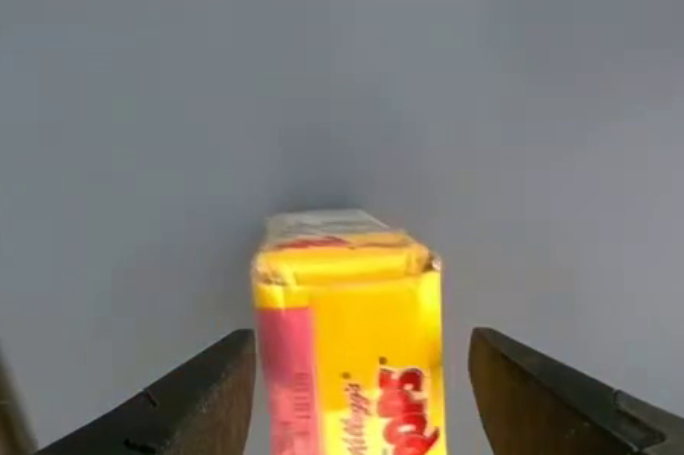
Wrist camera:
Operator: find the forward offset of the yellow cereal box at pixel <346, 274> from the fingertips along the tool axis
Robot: 5 millimeters.
